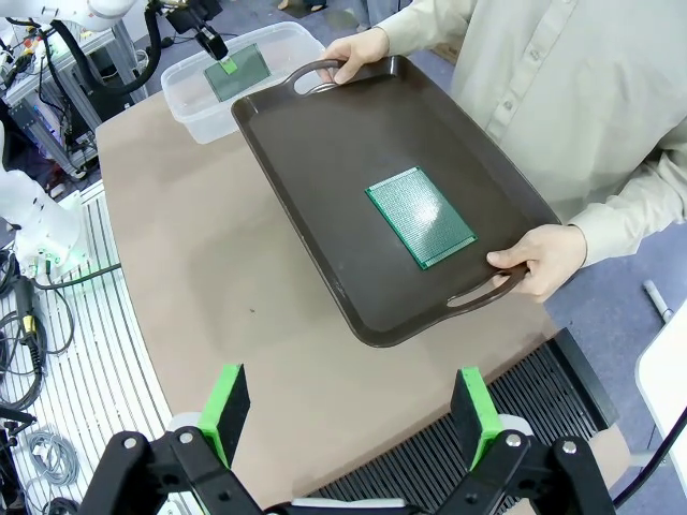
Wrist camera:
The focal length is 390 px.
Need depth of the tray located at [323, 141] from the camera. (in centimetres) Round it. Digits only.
53

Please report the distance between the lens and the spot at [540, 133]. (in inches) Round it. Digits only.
19

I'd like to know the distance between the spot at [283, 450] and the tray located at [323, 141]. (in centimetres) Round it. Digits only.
44

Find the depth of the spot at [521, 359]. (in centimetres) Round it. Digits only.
53

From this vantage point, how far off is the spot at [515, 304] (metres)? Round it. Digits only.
0.58

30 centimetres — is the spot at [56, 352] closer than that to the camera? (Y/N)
N.

